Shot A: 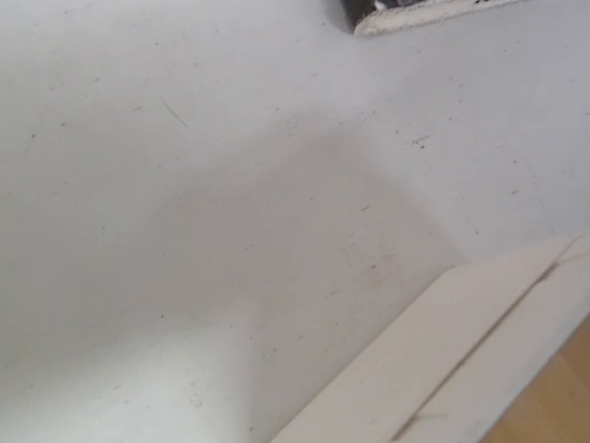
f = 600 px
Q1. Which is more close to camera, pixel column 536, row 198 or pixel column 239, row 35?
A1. Pixel column 239, row 35, I think.

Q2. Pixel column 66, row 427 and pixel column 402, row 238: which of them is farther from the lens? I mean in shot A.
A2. Pixel column 402, row 238 is deeper.

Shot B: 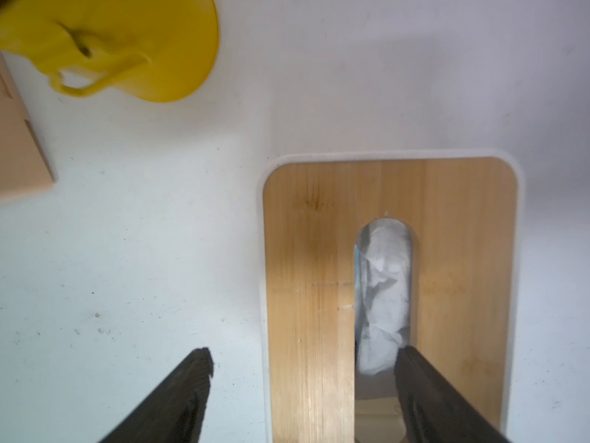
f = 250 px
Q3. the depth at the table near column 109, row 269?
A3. Close to 8.6 in.

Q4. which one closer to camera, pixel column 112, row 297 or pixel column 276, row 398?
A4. Going with pixel column 276, row 398.

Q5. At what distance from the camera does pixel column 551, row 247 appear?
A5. 7.6 in, roughly.

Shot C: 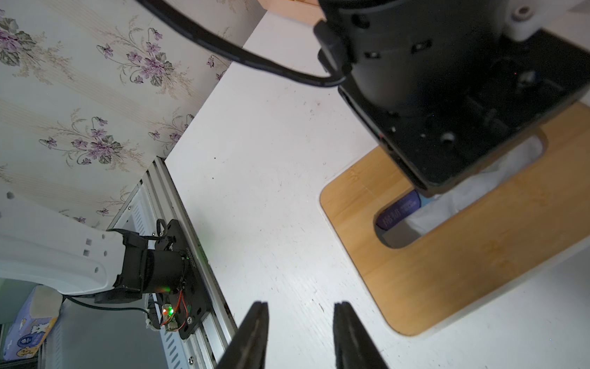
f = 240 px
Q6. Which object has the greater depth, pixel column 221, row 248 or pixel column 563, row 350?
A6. I'd go with pixel column 221, row 248.

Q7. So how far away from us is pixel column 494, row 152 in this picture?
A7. Depth: 3.4 in.

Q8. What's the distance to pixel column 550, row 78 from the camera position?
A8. Its depth is about 3.2 in.

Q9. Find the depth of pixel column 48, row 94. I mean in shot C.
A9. 17.3 in from the camera.

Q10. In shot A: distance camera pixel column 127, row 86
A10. That's 7.7 in.

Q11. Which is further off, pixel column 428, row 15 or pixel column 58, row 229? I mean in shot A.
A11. That would be pixel column 428, row 15.

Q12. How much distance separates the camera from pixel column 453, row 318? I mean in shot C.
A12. Looks like 5.6 in.

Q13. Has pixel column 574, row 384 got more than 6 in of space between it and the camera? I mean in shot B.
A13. yes

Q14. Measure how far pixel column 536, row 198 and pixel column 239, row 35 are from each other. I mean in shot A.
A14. That's roughly 5.3 in.

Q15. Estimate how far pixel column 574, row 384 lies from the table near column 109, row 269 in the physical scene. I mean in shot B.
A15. Roughly 17.0 in.

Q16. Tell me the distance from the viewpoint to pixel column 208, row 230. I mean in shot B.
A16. About 8.1 in.

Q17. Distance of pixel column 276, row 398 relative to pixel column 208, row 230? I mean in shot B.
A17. approx 5.0 in

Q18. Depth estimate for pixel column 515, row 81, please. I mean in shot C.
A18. That's 3.4 in.

